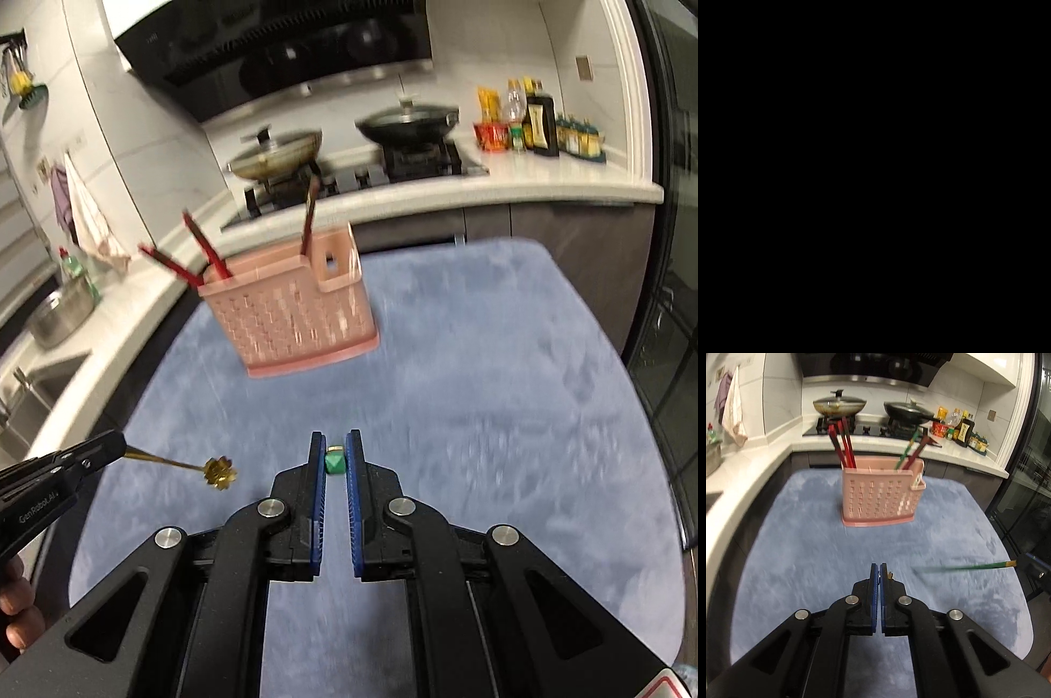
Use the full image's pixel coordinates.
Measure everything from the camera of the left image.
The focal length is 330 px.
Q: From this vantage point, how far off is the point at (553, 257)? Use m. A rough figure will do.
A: 0.76 m, roughly.
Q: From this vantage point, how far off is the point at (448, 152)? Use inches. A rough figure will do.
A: 32 in.
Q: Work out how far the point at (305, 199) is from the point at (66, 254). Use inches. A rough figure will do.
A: roughly 32 in
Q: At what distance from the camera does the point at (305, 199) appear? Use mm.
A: It's 866 mm away.
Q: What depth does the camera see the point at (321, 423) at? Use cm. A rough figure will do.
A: 36 cm from the camera.
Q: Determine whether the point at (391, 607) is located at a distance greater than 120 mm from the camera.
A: yes
